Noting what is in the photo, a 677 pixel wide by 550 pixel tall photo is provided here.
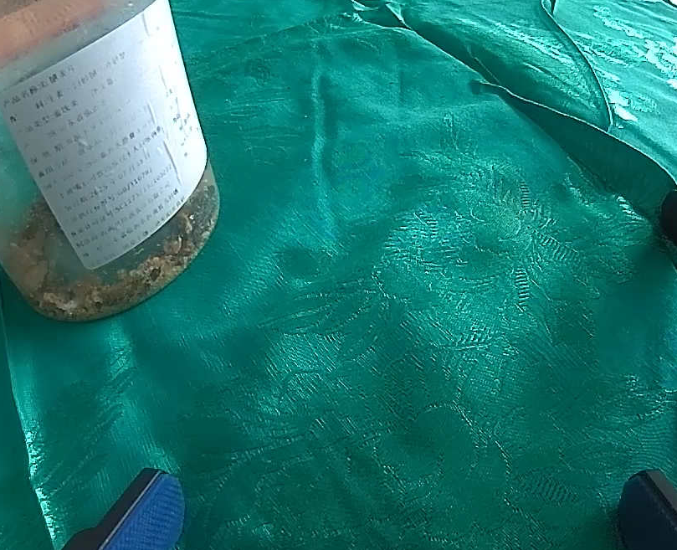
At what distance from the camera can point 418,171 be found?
185 mm

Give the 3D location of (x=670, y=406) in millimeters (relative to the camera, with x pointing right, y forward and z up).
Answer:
(88, 114, -34)

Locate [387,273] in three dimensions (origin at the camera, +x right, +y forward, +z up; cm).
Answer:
(1.4, 15.4, 0.1)

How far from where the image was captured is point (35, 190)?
11.8cm

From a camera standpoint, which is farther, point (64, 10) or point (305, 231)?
point (305, 231)

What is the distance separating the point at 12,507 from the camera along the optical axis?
11.4 cm

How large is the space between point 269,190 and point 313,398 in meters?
0.09

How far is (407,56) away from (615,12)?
19.4cm

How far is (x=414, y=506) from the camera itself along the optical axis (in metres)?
0.11

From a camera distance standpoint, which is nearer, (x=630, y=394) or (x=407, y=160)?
(x=630, y=394)

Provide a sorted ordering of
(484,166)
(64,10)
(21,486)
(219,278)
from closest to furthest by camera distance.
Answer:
(64,10) → (21,486) → (219,278) → (484,166)

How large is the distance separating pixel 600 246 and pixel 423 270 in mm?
61

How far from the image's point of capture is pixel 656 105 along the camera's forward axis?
215 mm

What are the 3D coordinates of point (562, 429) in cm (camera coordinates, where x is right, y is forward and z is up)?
(5.5, 11.5, -3.8)

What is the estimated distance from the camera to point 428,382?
0.13 meters

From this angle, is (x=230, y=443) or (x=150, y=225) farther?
(x=150, y=225)

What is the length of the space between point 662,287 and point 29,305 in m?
0.21

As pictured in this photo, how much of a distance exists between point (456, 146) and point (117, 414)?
15.3cm

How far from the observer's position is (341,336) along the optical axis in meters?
0.14

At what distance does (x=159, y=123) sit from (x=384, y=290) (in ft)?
0.27

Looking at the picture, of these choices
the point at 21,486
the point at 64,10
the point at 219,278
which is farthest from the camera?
the point at 219,278

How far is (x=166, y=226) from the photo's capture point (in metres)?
0.15

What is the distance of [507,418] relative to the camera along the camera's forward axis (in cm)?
11.9
